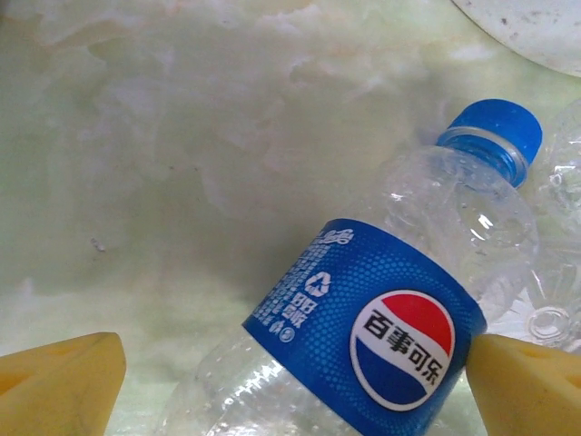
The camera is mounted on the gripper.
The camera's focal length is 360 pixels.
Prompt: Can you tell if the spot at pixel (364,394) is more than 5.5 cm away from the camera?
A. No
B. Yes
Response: B.

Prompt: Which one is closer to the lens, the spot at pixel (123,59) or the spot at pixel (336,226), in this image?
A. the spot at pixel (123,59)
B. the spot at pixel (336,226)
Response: B.

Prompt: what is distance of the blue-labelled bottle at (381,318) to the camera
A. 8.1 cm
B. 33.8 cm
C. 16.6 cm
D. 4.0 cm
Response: A.

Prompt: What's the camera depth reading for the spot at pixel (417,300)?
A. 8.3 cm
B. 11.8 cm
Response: A.

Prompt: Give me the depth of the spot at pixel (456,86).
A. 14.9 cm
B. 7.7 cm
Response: A.

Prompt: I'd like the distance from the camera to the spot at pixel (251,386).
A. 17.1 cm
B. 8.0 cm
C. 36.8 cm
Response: B.

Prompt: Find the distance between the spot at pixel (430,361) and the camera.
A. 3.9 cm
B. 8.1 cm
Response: B.

